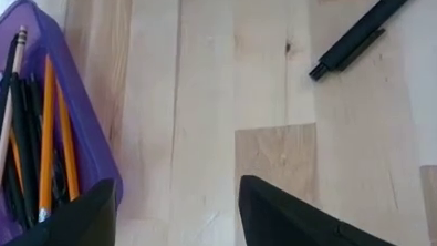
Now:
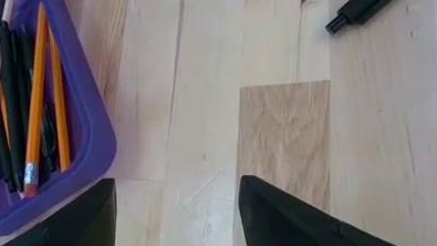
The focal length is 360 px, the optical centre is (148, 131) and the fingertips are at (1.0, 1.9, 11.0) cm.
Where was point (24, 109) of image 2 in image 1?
[36, 154]
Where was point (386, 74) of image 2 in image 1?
[366, 116]
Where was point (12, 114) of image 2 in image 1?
[24, 159]
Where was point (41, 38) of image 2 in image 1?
[49, 87]
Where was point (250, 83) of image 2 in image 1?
[244, 127]
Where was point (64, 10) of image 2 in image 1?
[69, 59]
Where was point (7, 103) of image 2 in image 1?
[19, 148]
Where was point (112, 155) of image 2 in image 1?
[119, 196]
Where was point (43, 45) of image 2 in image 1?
[51, 94]
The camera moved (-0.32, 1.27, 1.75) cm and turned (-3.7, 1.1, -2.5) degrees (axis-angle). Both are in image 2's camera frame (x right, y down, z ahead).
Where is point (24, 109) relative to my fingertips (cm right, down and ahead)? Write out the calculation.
Match in image 1: (36, 154)
Lens distortion: small
Without the rotation = (36, 154) rotated by (3.7, -1.1, 2.5) degrees = (28, 126)
Shift in y = 126 − 109 = 17 px
Pixels from centre = 126 − 131 = -5 px
Depth = (focal length × move down − pixels from centre × move ahead) / shift = (360 × 1.27 − (-5) × 1.75) / 17 = (457.2 − (-8.75)) / 17 = 465.95 / 17 = 27.4 cm
Right of the camera = (x − centre x) × depth / focal length = (24 − 148) × 27.4 / 360 = -9.4 cm
Down from the camera = (y − centre y) × depth / focal length = (109 − 131) × 27.4 / 360 = -1.7 cm
From the fingertips = (right, down, depth) − fingertips = (-9.4, -1.7, 27.4) − (1.0, 1.9, 11.0) = (-10.4, -3.6, 16.4) cm
Between the fingers? no
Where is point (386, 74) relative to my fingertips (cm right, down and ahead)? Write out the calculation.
Match in image 1: (366, 116)
Lens distortion: small
Without the rotation = (366, 116) rotated by (3.7, -1.1, 2.5) degrees = (358, 102)
Shift in x = 358 − 386 = -28 px
Pixels from centre = 358 − 148 = 210 px
Depth = (focal length × move right − pixels from centre × move ahead) / shift = (360 × (-0.32) − 210 × 1.75) / (-28) = (-115.2 − 367.5) / (-28) = -482.7 / (-28) = 17.2 cm
Right of the camera = (x − centre x) × depth / focal length = (386 − 148) × 17.2 / 360 = 11.4 cm
Down from the camera = (y − centre y) × depth / focal length = (74 − 131) × 17.2 / 360 = -2.7 cm
From the fingertips = (right, down, depth) − fingertips = (11.4, -2.7, 17.2) − (1.0, 1.9, 11.0) = (10.4, -4.6, 6.2) cm
Between the fingers? no
